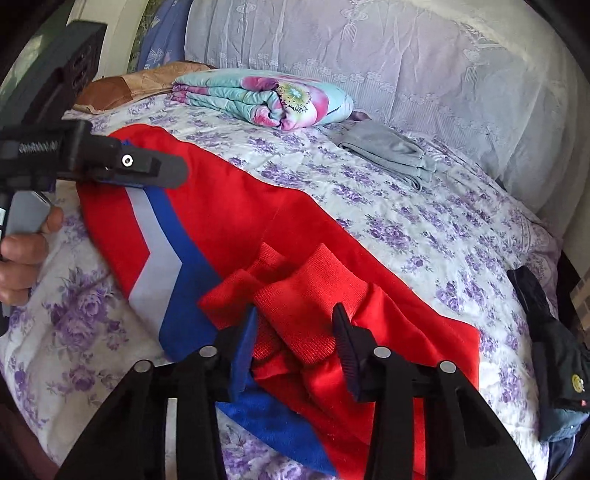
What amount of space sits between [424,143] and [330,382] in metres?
0.74

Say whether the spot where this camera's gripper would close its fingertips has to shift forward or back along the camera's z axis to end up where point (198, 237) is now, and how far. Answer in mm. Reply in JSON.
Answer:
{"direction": "forward", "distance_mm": 46}

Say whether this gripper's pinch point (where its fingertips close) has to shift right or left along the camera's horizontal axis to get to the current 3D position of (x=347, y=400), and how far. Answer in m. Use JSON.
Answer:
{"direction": "right", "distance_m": 0.026}

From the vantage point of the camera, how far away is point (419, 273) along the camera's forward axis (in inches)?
9.34

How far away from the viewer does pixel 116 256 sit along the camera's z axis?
122mm

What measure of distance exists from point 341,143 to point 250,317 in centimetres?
50.1

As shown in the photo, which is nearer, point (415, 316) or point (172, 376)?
point (172, 376)

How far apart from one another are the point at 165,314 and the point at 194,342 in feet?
0.09

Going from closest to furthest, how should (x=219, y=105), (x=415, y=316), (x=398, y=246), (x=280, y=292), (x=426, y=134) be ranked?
(x=280, y=292) → (x=415, y=316) → (x=398, y=246) → (x=219, y=105) → (x=426, y=134)

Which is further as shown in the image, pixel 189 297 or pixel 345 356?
pixel 189 297

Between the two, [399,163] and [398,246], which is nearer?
[398,246]

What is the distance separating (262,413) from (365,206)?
29.2cm

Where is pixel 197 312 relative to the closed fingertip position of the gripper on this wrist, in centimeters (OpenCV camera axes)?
(-6.3, 0.2, 0.2)

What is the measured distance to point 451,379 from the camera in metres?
0.06

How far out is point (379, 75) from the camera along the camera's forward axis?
57.1 cm

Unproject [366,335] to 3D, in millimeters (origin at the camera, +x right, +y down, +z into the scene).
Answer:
(30, 36, 89)

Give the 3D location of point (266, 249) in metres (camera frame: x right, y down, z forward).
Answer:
(-0.021, -0.002, 0.164)

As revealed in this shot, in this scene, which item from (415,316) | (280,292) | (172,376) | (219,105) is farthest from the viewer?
(219,105)

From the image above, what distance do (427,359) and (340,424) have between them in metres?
0.07

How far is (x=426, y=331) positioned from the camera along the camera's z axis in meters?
0.14

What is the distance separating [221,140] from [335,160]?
0.22m

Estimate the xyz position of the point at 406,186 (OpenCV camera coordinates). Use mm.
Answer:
(253, -151, 463)

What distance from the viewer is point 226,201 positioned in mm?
212

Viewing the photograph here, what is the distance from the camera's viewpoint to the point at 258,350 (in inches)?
4.51

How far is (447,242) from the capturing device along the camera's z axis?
1.067 ft

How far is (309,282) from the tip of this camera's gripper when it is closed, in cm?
2.0

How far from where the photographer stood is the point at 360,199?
32.8 cm
